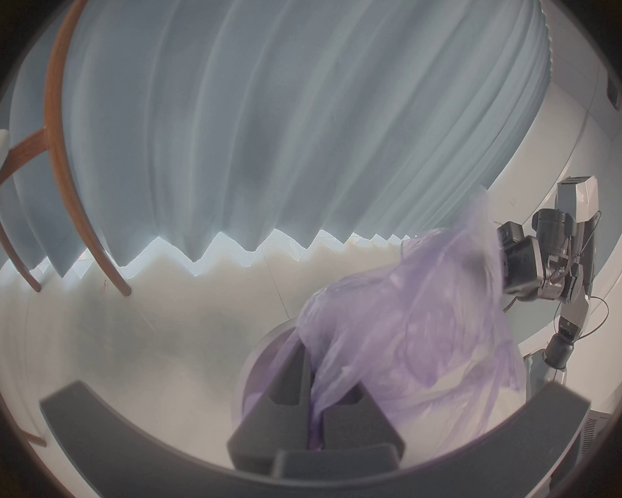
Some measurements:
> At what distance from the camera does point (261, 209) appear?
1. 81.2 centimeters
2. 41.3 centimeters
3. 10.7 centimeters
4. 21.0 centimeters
2
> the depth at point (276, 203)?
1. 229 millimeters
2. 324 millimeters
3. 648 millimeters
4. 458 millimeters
4
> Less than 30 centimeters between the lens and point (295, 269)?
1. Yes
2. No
2
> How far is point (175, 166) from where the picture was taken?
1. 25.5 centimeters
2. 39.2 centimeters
1
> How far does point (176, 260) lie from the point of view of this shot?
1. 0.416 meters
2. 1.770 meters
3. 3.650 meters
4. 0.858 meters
1
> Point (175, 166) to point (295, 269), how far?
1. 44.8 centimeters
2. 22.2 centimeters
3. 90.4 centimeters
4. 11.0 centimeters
1
